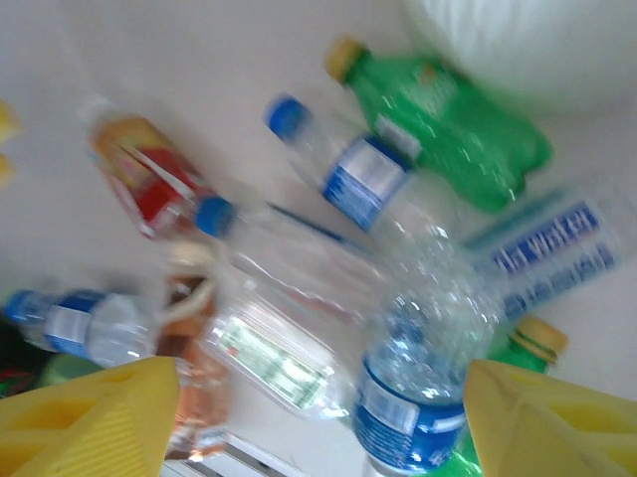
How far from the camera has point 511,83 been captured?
0.224 metres

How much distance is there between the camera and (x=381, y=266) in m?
0.264

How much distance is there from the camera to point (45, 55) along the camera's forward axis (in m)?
0.382

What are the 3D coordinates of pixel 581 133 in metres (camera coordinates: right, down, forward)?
(0.185, -0.073, 0.270)

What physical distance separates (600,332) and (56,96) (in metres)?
0.508

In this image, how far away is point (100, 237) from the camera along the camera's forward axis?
1.200 ft

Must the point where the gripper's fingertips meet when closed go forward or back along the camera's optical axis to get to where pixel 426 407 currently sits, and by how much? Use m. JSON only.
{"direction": "forward", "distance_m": 0.107}

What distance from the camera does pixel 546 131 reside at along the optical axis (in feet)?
0.901

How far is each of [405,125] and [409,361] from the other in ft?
0.466

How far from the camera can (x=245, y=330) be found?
0.259 meters

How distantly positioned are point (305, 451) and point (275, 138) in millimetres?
259

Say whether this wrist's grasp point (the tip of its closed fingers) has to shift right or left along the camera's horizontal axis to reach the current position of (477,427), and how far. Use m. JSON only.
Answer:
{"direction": "right", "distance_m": 0.035}

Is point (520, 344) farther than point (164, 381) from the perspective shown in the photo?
Yes

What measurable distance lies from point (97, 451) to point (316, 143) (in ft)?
0.758

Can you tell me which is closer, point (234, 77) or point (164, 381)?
point (164, 381)

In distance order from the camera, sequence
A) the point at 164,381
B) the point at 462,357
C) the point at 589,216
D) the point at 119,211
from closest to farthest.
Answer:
the point at 164,381 < the point at 462,357 < the point at 589,216 < the point at 119,211

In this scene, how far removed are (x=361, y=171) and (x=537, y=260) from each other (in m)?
0.117

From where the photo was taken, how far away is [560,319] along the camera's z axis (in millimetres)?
274

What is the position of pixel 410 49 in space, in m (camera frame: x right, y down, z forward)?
(0.072, -0.146, 0.298)

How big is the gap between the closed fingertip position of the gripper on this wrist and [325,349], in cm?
17.3

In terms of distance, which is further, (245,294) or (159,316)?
(159,316)

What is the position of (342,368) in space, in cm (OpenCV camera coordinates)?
(1.8, 8.8, 26.4)

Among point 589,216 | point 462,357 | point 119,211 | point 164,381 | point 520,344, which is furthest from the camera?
point 119,211

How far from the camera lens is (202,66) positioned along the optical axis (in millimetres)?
340

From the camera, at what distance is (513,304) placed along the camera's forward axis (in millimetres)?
231

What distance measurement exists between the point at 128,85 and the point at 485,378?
1.265 ft

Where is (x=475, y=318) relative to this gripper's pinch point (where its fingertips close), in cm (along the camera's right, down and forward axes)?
(7.9, 0.7, 10.2)
